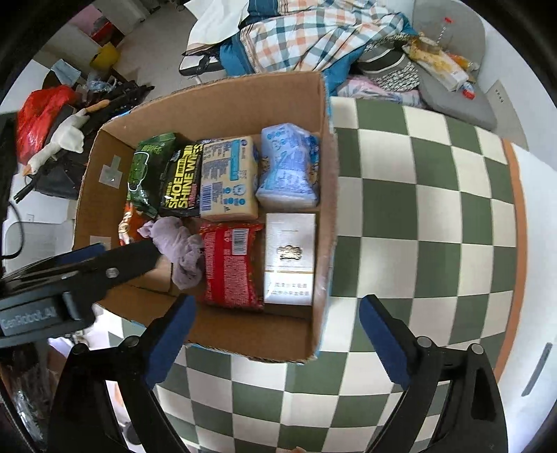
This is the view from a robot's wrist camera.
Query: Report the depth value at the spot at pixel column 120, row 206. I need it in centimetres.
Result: 28.4 centimetres
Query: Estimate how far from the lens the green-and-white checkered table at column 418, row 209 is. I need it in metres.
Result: 0.228 metres
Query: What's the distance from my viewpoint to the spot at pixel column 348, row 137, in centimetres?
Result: 25.1 centimetres
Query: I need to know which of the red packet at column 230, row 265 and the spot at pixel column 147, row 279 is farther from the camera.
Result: the spot at pixel column 147, row 279
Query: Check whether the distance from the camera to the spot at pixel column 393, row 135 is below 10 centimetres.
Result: no
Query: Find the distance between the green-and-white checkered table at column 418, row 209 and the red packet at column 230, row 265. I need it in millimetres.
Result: 238 millimetres
